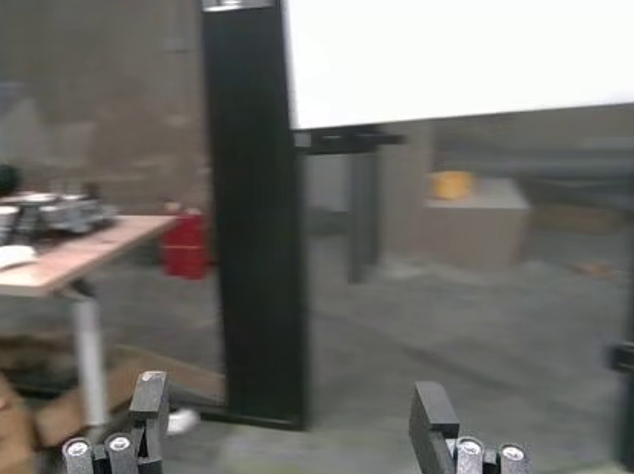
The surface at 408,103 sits 1.35 meters from the camera.
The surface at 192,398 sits 1.95 meters from the camera.
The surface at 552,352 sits 1.52 meters from the camera.
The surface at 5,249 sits 1.42 meters from the camera.
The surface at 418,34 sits 1.30 meters from the camera.
